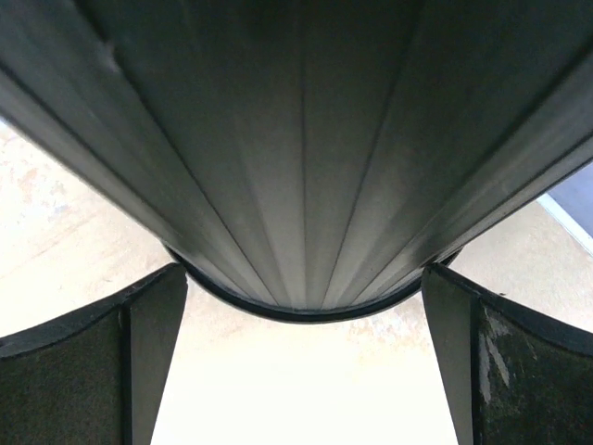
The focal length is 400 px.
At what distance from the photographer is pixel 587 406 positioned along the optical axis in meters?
0.060

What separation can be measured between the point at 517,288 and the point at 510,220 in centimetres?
4.8

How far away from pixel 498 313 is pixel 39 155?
0.317 m

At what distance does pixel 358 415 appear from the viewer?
0.249 meters

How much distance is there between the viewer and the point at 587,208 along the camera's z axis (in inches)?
10.90

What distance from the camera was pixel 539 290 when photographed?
265mm

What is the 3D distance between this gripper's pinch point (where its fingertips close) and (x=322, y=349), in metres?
0.129

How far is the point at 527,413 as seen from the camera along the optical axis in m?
0.077

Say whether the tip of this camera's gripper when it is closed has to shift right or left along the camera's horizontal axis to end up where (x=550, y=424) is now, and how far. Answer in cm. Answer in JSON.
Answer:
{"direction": "right", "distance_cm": 4.3}

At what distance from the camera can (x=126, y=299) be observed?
4.12 inches

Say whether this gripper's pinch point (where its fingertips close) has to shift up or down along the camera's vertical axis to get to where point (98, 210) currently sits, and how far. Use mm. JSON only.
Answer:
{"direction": "up", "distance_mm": 26}

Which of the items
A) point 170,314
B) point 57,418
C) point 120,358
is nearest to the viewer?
point 57,418

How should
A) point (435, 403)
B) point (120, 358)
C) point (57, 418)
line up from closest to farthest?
point (57, 418)
point (120, 358)
point (435, 403)

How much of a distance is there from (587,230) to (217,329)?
0.878 ft

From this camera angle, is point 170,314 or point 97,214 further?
point 97,214

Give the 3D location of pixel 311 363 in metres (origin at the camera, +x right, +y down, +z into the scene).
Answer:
(0.010, 0.091, 0.258)

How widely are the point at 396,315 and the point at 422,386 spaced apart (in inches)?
1.85

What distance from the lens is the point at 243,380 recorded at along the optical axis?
0.256m

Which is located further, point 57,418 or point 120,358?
point 120,358

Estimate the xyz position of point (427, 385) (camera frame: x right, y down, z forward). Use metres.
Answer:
(0.084, 0.104, 0.253)

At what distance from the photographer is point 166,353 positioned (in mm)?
128

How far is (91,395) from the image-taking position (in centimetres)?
8.5

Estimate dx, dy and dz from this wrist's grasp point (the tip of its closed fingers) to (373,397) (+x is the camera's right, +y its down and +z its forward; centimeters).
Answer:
(4.7, 9.3, 10.2)

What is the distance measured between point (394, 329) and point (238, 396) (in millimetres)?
109

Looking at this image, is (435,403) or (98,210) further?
(98,210)

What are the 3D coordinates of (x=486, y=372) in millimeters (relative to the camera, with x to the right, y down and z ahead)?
(46, 36, 95)

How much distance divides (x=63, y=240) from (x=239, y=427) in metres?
0.173
